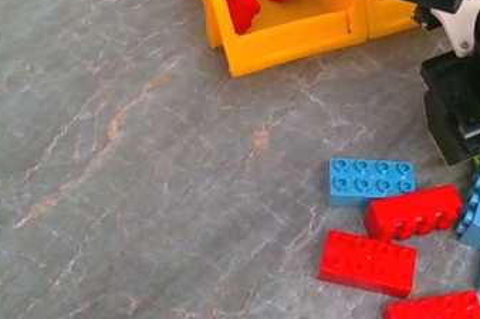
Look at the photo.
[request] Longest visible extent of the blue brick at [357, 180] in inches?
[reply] Roughly 2.5 inches
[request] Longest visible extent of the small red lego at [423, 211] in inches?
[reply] Roughly 2.8 inches
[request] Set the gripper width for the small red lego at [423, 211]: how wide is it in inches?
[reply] Roughly 1.2 inches
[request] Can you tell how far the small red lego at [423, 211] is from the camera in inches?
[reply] Roughly 15.4 inches
